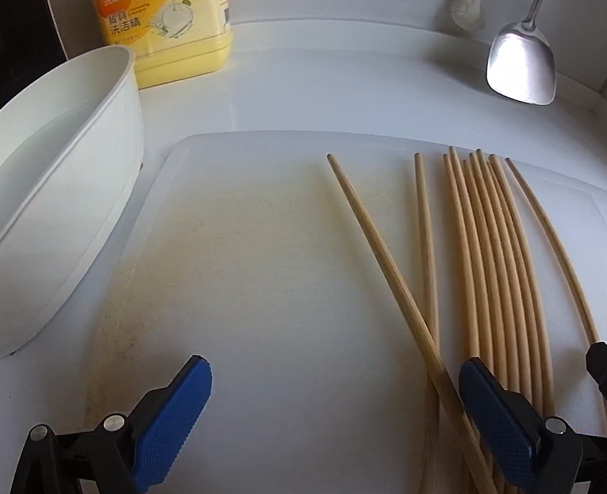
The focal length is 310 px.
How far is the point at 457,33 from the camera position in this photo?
28.1 centimetres

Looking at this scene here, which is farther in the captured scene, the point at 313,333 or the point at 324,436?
the point at 313,333

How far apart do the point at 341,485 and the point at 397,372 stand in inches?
2.08

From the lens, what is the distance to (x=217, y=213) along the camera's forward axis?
0.165 metres

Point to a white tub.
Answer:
(33,207)

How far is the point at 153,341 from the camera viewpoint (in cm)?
12.7

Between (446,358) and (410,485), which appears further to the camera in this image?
(446,358)

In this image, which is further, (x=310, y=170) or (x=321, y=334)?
(x=310, y=170)

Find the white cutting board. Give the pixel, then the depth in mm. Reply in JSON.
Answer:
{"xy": [255, 288], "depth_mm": 140}

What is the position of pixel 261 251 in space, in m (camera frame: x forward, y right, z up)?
(0.150, -0.020, -0.002)

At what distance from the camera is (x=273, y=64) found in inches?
11.46

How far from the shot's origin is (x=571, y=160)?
0.701 ft

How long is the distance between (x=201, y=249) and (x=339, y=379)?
0.303 feet

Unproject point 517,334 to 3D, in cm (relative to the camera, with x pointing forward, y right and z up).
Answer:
(11.4, 9.9, -3.9)

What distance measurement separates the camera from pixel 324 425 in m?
0.106

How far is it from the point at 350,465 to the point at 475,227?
13.1cm

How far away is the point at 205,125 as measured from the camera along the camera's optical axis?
0.756ft

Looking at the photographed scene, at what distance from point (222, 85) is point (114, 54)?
0.377 feet

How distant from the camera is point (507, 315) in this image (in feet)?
0.389
